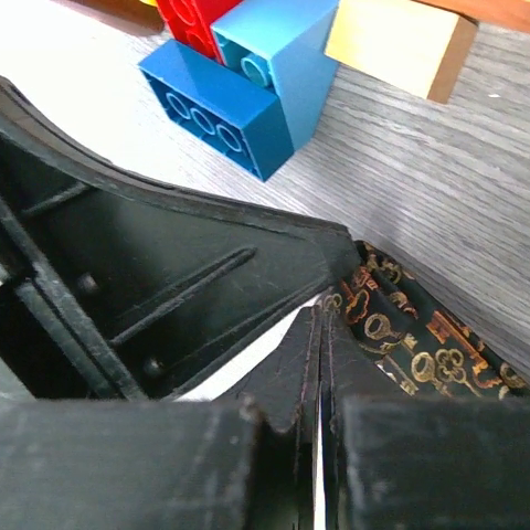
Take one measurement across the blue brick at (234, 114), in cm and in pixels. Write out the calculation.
Real span ≈ 6.9 cm
Edges: (147, 57), (292, 153)
Span in pixels = √((292 - 147)² + (153 - 57)²) = 174 px
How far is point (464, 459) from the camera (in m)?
0.032
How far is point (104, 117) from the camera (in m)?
0.359
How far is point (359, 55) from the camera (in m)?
0.163
